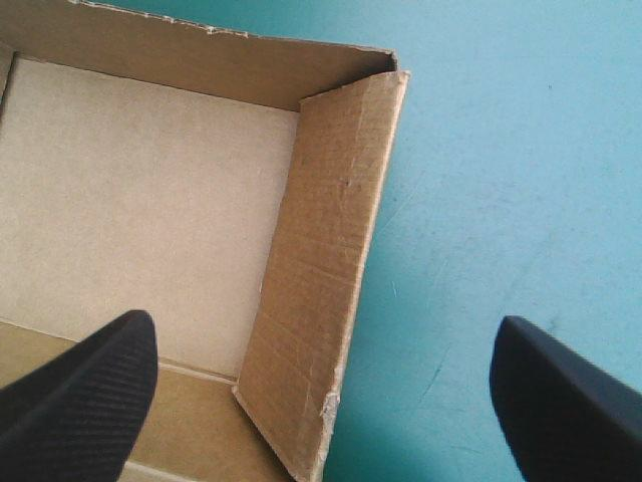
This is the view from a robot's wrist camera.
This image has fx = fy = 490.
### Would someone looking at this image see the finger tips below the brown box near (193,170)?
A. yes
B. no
A

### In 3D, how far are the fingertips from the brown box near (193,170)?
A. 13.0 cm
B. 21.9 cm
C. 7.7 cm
B

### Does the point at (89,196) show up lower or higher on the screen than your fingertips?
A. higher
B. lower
A

